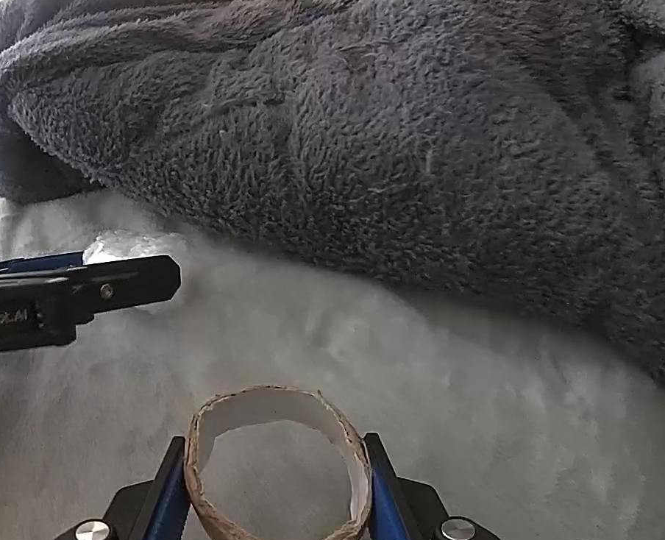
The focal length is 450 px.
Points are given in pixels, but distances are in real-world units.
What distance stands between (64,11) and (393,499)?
367 millimetres

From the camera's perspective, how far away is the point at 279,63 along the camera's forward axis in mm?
217

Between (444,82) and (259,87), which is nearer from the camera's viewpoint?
(444,82)

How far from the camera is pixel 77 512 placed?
4.76 inches

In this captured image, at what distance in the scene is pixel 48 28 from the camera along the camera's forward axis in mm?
227

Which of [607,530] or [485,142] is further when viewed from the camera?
[485,142]

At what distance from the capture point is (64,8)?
25.8 centimetres

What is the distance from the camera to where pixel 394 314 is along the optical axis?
0.618 feet

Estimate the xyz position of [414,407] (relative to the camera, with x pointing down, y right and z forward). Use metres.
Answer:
(0.047, 0.030, 0.152)

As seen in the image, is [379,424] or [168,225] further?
[168,225]

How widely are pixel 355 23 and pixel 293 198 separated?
0.110 m

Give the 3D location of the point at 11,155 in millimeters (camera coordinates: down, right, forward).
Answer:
(-88, -218, 250)

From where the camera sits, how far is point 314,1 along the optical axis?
24.1 cm

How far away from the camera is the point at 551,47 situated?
184 millimetres

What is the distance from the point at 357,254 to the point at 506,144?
0.258 feet

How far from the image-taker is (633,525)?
11.1 cm

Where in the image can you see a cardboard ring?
(276,485)
